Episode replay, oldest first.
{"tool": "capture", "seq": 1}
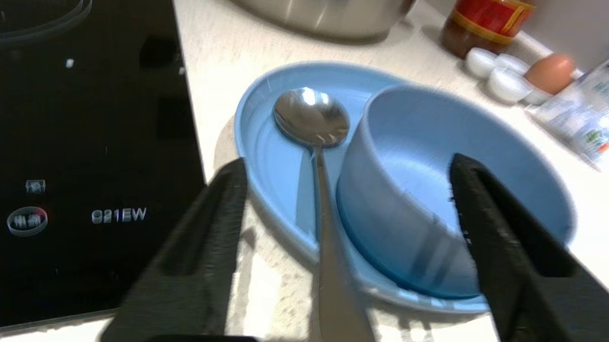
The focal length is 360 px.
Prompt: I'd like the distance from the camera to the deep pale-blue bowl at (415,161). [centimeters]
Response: approx. 25.5 cm

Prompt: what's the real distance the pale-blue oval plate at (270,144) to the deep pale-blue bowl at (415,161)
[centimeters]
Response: approx. 10.4 cm

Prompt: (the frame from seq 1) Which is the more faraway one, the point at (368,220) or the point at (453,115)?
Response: the point at (453,115)

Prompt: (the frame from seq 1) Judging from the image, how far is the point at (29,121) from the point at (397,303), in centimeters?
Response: approx. 20.8 cm

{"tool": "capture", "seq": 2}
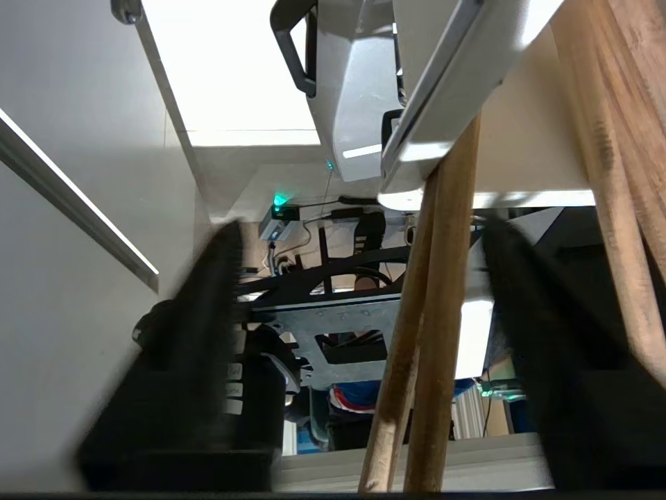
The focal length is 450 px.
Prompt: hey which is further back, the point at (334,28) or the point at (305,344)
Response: the point at (334,28)

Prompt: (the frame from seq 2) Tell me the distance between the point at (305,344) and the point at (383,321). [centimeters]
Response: approx. 6.8 cm

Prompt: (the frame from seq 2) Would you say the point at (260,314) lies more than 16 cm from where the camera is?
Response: yep

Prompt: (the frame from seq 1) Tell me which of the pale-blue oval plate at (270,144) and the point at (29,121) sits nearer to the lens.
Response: the point at (29,121)

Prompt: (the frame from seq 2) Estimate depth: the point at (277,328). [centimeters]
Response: approx. 33.7 cm

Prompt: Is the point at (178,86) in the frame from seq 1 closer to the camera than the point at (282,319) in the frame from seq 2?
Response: yep

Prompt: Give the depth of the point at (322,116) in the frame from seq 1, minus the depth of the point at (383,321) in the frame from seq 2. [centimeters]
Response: -7.2 cm

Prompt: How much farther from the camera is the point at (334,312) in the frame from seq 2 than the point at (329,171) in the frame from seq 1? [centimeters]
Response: 8.7 cm

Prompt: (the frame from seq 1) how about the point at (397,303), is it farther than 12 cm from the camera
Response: yep

